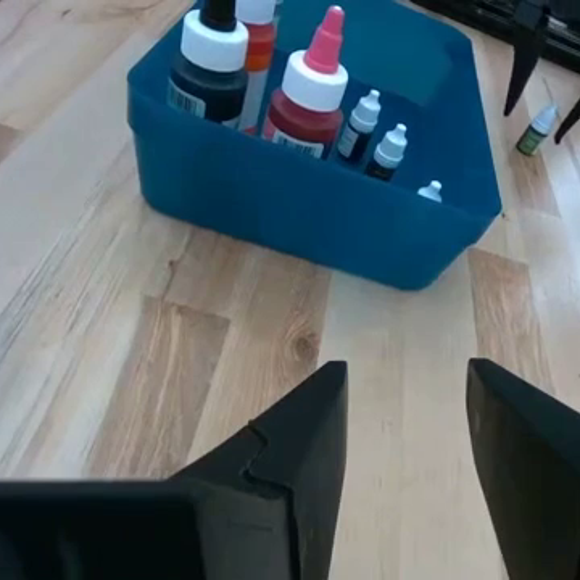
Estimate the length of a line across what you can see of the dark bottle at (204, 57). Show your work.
True size ≈ 2.7 cm
Opposite edges: (180, 53), (243, 65)
Size in pixels = √((243 - 180)² + (65 - 53)²) = 64 px
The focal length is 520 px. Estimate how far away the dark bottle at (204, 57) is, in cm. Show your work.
Distance from the camera = focal length × true size / size in pixels = 520 × 2.7 / 64 = 21.9 cm
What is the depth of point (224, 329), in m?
0.244
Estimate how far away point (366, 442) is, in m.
0.232
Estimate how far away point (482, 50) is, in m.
0.632
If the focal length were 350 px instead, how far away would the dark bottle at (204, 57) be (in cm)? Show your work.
Distance from the camera = focal length × true size / size in pixels = 350 × 2.7 / 64 = 14.8 cm
